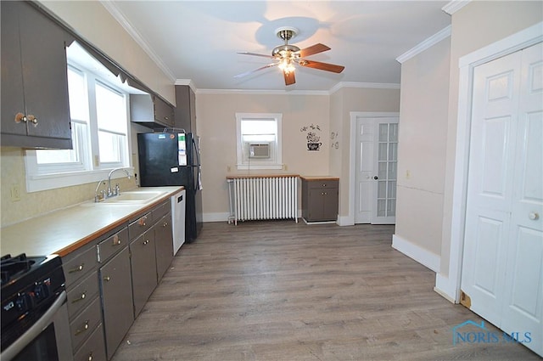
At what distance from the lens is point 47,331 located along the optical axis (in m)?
1.03

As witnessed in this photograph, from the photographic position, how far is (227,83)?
449 cm

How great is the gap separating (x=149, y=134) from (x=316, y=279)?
2907 mm

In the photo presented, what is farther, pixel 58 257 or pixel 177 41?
pixel 177 41

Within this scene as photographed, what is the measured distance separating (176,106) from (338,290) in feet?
12.3

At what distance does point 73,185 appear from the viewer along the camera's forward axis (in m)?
2.13

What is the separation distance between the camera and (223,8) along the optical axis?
222cm

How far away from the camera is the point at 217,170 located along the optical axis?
5070mm

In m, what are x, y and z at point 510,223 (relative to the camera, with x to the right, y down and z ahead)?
(1.74, 0.32, 1.81)

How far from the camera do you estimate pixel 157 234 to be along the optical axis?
2.50 metres

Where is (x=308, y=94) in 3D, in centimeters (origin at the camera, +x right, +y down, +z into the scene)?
(76, -177, 514)

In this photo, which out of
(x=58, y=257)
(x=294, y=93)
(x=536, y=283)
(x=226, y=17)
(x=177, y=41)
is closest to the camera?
(x=58, y=257)

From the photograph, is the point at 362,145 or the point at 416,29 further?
the point at 362,145

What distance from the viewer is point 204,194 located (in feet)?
16.6

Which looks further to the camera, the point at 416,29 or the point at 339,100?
the point at 339,100

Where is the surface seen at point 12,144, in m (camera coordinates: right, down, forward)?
(-1.30, -0.18, 1.25)

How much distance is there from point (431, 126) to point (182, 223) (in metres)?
3.44

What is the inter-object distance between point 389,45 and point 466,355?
10.3 feet

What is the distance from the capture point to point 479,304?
2.06 meters

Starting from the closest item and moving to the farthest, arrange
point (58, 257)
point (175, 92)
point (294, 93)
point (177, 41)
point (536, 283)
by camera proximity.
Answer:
point (58, 257), point (536, 283), point (177, 41), point (175, 92), point (294, 93)

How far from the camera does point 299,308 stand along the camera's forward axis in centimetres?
220

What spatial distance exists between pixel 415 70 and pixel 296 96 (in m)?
2.38

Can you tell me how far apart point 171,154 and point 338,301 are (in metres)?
2.82
